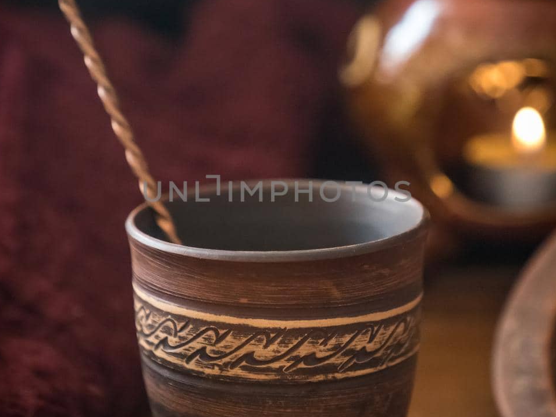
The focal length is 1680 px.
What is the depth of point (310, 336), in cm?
44.0
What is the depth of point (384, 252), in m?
0.446
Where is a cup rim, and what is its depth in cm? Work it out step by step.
Pixel: (278, 255)
Opposite edges: (130, 235), (426, 227)
Size in pixels = sqrt((426 - 130)^2 + (235 - 227)^2) = 296 px
Physical size: about 7.7 cm
Depth = focal length * physical size / size in pixels = 1680 * 7.7 / 296 = 43.7 cm
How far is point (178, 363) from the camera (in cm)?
45.2
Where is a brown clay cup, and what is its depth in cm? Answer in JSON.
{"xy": [280, 346], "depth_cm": 44.0}
